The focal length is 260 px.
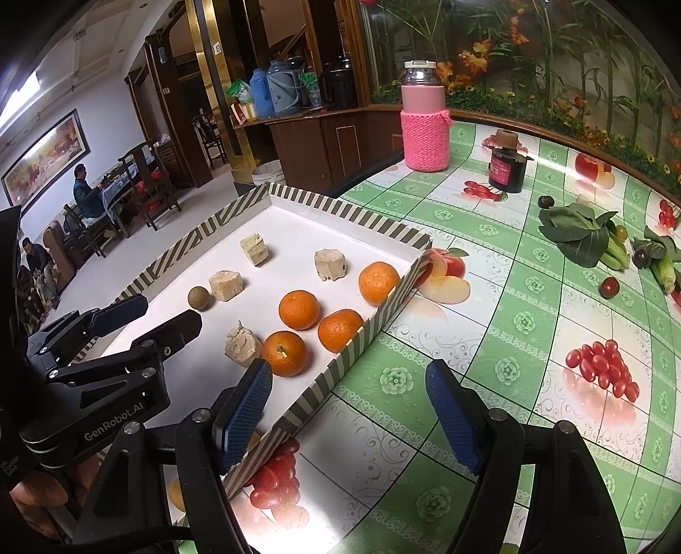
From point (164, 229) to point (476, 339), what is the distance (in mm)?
3037

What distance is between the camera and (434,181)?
35.2cm

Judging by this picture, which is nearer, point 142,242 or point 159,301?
point 159,301

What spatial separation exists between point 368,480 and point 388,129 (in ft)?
4.545

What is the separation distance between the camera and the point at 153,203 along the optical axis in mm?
2422

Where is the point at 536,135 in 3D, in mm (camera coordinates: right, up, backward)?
(768, 646, -714)

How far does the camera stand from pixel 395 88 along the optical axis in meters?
0.991

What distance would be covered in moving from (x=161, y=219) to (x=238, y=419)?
3.419m

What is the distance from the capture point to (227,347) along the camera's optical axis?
0.177m

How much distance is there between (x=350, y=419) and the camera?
0.152 m

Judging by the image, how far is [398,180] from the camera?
1.200ft

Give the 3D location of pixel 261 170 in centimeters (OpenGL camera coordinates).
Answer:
(-63.6, 91.1, -172.0)

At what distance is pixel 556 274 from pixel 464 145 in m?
0.358

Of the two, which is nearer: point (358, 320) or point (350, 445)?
point (350, 445)

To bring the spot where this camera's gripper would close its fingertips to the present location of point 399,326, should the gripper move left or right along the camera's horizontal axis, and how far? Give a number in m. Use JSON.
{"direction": "right", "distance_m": 0.038}

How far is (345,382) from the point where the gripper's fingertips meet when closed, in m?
0.048

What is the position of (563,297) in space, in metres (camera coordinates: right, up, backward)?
(0.199, -0.003, -0.182)

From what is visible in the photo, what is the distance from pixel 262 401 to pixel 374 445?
0.262 feet

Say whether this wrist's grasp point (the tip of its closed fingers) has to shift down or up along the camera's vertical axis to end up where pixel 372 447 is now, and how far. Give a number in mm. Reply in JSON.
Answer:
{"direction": "down", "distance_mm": 55}

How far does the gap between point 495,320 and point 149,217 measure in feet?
10.990

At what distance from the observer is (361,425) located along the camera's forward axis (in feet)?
0.486

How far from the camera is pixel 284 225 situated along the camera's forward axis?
0.290m

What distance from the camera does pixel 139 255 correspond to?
6.564ft

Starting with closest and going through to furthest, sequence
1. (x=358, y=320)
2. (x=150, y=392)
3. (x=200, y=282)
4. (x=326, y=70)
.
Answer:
(x=150, y=392), (x=358, y=320), (x=200, y=282), (x=326, y=70)

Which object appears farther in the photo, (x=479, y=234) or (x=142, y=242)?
(x=142, y=242)

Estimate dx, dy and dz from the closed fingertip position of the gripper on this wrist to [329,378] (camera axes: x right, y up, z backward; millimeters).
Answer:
(-12, -14, -21)

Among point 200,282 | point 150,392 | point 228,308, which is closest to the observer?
point 150,392
